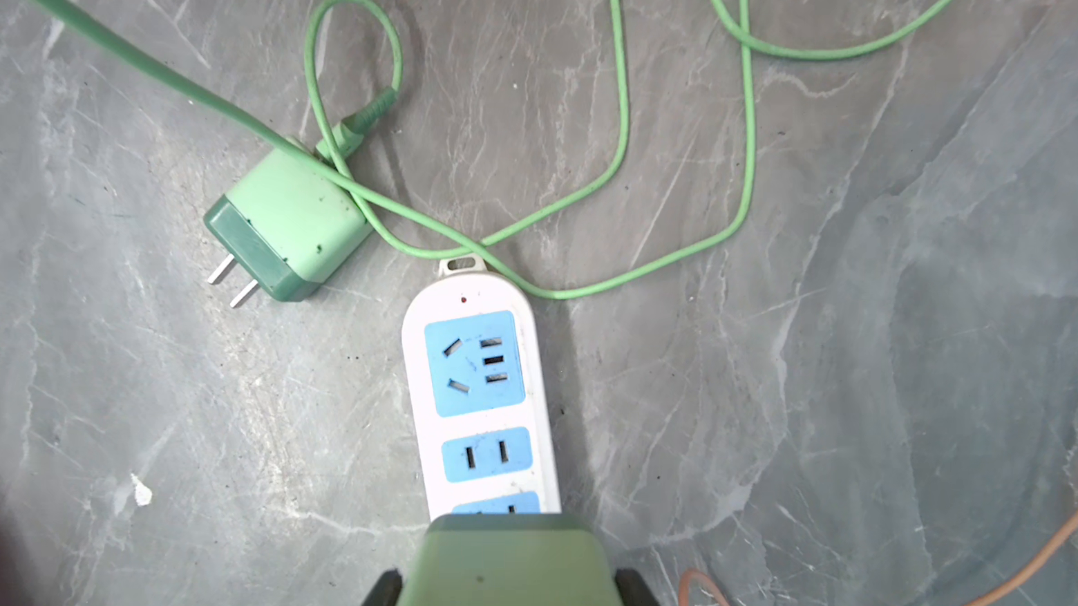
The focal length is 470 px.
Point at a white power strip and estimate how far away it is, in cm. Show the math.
Position in the image: (469, 325)
Opposite edges: (411, 399), (543, 380)
Size in pixels = √((543 - 411)² + (399 - 380)²) = 133 px
Actual size ≈ 5.0 cm
Distance = focal length × actual size / size in pixels = 470 × 5.0 / 133 = 17.7 cm
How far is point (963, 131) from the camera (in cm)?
21.2
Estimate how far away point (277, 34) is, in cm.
19.1
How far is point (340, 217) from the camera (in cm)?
17.3
